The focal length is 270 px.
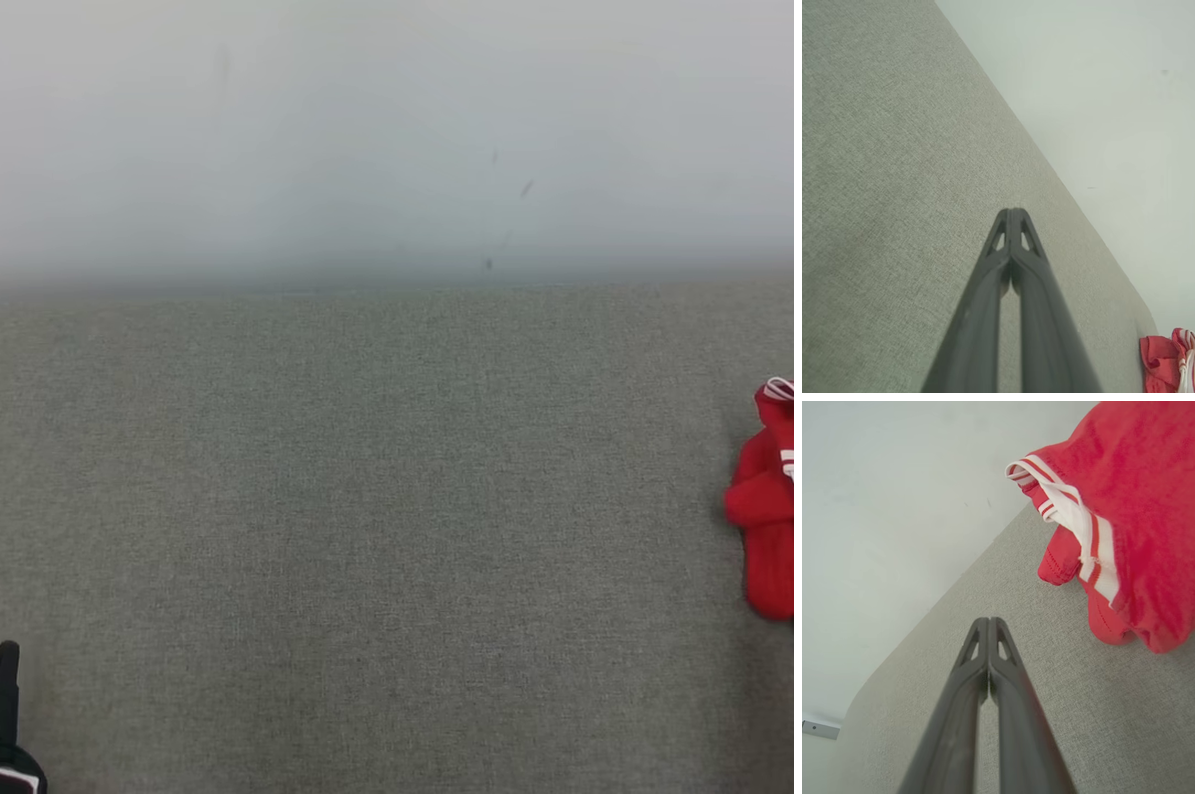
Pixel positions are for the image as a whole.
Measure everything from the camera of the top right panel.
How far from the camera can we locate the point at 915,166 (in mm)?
191

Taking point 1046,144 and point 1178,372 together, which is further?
point 1046,144

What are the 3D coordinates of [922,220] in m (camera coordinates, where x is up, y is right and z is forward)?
(-0.016, -0.051, 0.180)

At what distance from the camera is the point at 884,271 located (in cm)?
15.2

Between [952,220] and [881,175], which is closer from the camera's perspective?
[881,175]

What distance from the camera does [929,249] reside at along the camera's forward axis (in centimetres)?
17.8

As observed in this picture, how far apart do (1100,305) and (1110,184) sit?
34.6 centimetres

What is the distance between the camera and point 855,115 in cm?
16.9

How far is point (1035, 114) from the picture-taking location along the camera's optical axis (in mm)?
564

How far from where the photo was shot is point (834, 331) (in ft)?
0.42

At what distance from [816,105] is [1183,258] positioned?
897 mm

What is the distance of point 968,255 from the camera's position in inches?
7.95

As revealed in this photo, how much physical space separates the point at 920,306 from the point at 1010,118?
274 mm

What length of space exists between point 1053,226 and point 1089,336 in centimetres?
13.4

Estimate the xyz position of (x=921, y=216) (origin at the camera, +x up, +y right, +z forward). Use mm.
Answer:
(-13, -52, 182)

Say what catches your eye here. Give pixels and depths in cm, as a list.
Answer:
- small red garment (1169,360): 40.0 cm

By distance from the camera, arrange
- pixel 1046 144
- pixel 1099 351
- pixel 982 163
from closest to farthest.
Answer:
1. pixel 982 163
2. pixel 1099 351
3. pixel 1046 144

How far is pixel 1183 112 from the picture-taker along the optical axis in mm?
504
